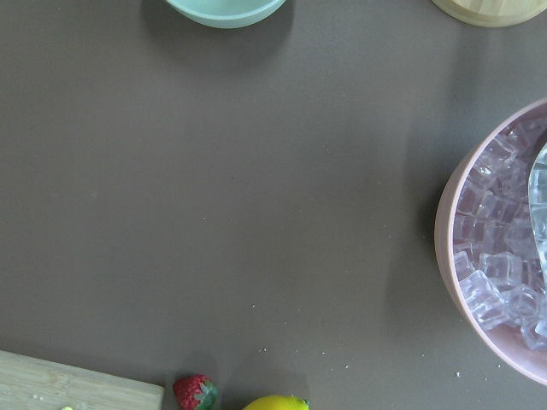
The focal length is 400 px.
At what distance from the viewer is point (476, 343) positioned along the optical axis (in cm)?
34.9

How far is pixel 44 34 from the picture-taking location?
353 mm

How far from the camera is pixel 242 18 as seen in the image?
302mm

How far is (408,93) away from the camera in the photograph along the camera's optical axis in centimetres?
35.3

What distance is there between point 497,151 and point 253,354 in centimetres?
25.5

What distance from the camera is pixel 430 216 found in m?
0.351

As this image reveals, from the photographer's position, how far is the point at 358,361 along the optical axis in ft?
1.145

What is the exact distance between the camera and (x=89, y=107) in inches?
13.86

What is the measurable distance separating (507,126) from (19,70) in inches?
15.74

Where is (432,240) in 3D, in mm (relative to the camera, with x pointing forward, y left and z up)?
(350, -140, -33)

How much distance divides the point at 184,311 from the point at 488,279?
0.247m

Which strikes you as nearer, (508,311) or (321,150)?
(508,311)

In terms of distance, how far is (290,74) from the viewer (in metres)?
0.353

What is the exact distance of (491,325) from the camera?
290 millimetres

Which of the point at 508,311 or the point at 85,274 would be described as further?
the point at 85,274

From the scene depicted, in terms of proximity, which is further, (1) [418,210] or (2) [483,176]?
(1) [418,210]

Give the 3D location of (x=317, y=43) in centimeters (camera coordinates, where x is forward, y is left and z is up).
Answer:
(35.3, -3.8, 14.3)

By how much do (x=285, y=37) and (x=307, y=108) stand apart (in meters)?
0.066

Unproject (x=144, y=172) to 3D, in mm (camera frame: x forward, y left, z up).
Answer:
(351, 115, 27)

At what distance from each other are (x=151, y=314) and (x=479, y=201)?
0.292m

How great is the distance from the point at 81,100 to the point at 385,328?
33.8 centimetres
